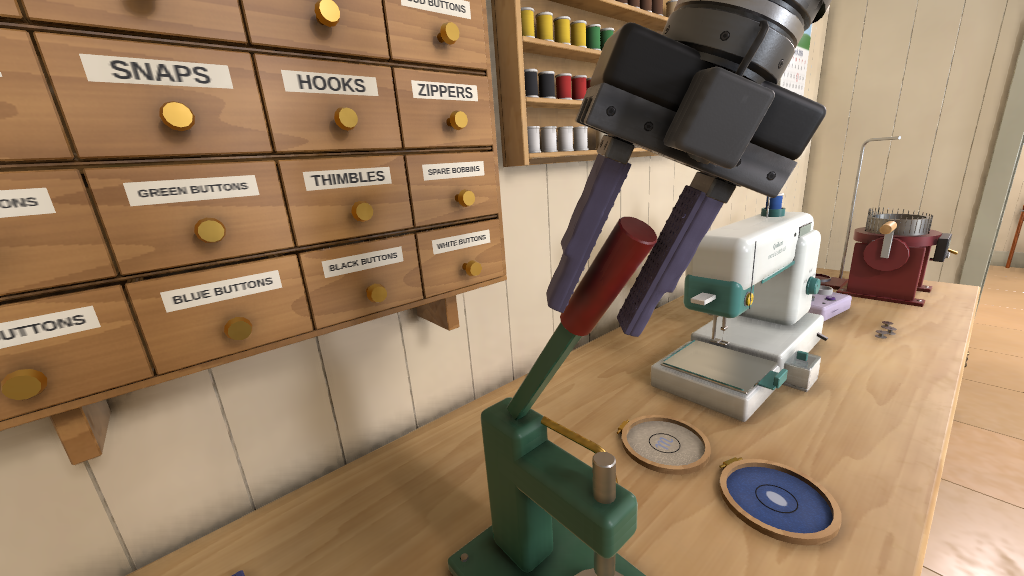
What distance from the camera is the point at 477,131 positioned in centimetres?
51.6

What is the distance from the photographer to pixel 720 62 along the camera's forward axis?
0.187 metres

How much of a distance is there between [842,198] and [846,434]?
1.694 metres

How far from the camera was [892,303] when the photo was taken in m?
1.075

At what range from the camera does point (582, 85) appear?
76.5 cm

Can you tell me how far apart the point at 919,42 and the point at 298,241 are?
228.7cm

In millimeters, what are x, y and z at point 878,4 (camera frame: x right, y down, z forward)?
(1453, -1124, 1600)

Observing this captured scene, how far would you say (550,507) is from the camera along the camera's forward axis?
34.6 cm

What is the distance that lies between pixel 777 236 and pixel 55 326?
36.16 inches

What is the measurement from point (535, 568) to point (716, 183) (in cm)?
41.3

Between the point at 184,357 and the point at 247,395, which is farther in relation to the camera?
the point at 247,395

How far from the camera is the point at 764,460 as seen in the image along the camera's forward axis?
0.557 meters

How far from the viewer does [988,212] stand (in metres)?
1.501

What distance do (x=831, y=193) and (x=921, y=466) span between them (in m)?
1.741

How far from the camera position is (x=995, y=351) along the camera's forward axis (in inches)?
88.85

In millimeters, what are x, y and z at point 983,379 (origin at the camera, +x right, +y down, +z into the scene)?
(2348, 456, 2010)

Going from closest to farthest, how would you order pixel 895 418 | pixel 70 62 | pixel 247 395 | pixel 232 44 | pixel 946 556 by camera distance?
1. pixel 70 62
2. pixel 232 44
3. pixel 247 395
4. pixel 895 418
5. pixel 946 556

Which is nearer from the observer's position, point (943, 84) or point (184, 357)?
point (184, 357)

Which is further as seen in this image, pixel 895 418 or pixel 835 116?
pixel 835 116

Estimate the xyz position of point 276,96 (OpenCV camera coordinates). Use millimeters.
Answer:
(-216, -176, 371)

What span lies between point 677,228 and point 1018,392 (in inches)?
112.67

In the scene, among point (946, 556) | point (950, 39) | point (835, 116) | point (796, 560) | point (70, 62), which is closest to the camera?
point (70, 62)

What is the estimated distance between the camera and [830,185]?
185.0cm
